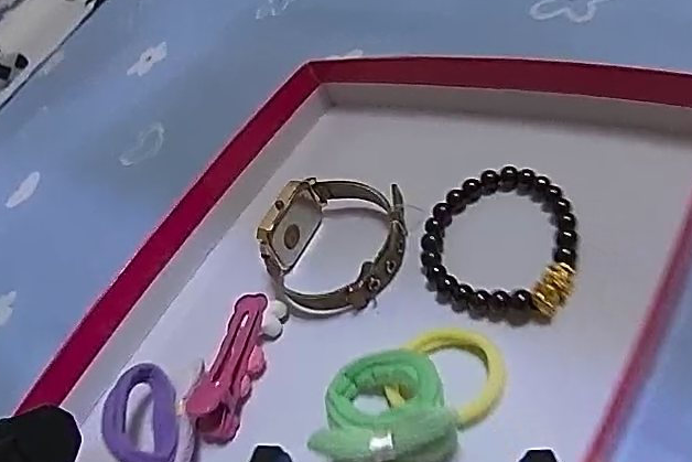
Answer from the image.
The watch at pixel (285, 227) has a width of 0.059 metres.
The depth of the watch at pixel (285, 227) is 0.271 metres.
